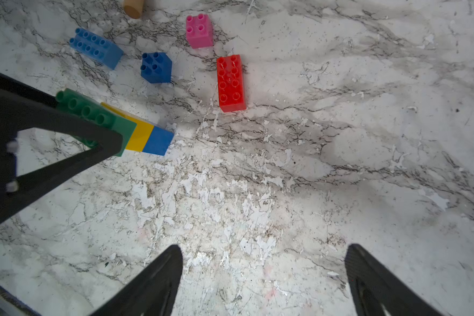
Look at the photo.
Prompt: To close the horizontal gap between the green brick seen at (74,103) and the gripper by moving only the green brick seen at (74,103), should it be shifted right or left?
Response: right

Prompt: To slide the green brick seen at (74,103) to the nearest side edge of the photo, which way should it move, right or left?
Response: left

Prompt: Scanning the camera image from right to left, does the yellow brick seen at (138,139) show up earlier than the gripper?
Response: no

